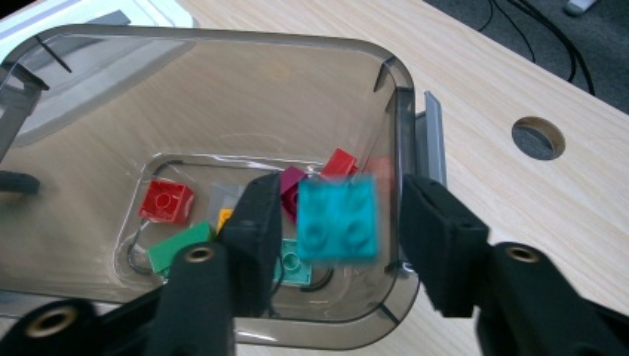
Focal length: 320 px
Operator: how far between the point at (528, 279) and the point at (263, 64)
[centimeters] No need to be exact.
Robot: Around 19cm
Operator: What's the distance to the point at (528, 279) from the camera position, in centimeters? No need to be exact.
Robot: Around 6cm
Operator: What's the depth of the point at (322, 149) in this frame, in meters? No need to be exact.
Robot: Around 0.29m
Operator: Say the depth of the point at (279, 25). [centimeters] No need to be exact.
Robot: Around 38cm
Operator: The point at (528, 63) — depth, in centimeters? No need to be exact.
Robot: Around 35cm
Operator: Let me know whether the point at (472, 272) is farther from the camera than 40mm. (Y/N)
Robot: Y
